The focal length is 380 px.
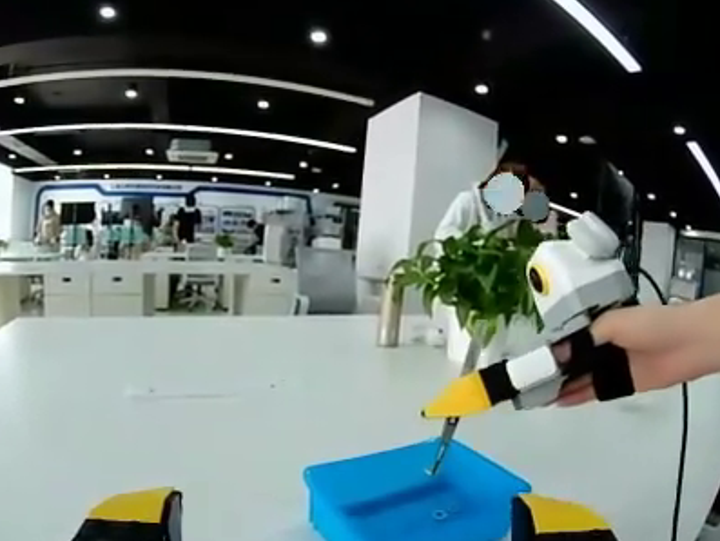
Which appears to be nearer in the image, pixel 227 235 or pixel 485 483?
pixel 485 483

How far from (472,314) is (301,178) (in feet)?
15.630

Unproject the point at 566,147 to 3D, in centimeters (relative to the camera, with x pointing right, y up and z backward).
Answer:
(232.0, 143.6, -372.9)

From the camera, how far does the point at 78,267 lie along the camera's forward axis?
2071 millimetres

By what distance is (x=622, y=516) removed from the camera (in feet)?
0.894

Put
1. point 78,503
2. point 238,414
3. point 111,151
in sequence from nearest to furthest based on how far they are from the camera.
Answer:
point 78,503 < point 238,414 < point 111,151

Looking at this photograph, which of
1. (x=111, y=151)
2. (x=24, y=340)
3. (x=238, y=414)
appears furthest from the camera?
(x=111, y=151)

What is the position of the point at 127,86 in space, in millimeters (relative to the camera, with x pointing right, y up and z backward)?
(-2374, 1995, -3120)

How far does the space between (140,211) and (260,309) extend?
10.488ft

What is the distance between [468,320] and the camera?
0.757 meters

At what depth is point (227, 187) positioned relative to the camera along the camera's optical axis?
196.65 inches

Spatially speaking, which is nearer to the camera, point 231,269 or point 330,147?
point 231,269

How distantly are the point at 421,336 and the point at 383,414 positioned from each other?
0.540 m

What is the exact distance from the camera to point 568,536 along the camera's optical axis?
67mm

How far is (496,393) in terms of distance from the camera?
23.7 centimetres

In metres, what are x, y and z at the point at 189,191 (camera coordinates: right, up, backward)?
(-2.372, 1.153, -4.926)

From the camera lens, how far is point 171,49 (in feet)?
8.442

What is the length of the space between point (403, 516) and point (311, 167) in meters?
5.128

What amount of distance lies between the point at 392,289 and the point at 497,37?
235.4 centimetres

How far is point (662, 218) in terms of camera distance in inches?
190.88

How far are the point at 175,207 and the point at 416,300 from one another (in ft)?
13.489

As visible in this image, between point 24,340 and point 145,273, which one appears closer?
point 24,340

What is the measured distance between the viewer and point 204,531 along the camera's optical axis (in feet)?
0.816
